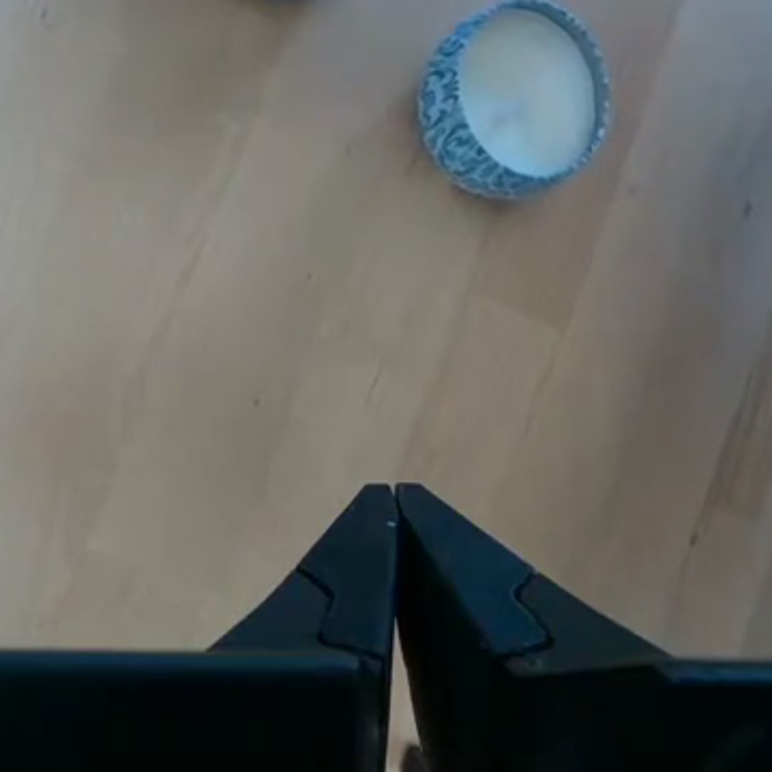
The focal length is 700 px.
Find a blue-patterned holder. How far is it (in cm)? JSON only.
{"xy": [481, 174], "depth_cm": 23.2}
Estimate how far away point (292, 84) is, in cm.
23.9
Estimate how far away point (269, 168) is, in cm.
23.8
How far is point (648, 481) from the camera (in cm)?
29.0
